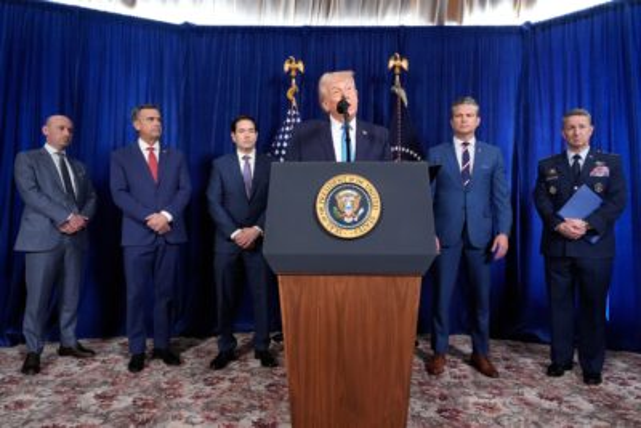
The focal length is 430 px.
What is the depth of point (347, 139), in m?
2.092
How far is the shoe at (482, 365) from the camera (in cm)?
283.7
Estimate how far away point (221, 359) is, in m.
2.947
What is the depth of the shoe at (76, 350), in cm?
322.1
